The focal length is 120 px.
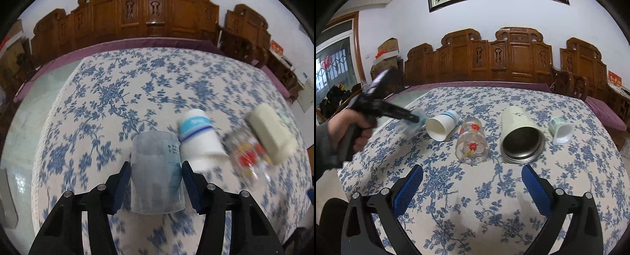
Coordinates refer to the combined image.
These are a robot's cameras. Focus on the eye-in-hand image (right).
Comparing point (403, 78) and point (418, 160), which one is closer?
point (418, 160)

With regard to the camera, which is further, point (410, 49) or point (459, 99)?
point (410, 49)

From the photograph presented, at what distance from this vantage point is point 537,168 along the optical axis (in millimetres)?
217

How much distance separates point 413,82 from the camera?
164.7 centimetres

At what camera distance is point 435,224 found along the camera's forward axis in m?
0.152

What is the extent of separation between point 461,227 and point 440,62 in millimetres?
1678

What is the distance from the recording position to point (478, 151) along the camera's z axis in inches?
10.83

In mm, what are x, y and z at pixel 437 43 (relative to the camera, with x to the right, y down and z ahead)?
(-476, -1216, 1290)

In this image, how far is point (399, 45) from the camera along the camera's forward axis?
57.31 inches

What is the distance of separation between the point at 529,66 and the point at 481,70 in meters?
0.530

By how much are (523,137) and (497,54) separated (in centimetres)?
122.0

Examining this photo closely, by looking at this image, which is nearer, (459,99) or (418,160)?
(418,160)

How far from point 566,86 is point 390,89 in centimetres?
211.1

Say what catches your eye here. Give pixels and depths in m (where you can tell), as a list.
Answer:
- small white yoghurt pot (561, 130): 0.245 m
- cream steel tumbler (520, 140): 0.250 m
- cup (413, 123): 0.286 m
- printed glass (472, 144)
- blue-flowered tablecloth (492, 196): 0.189 m

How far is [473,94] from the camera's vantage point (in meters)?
0.599

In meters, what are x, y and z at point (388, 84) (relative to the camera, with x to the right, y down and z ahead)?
(-0.168, -0.094, 0.184)

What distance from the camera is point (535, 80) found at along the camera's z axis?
1.057m

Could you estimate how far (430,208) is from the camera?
177mm
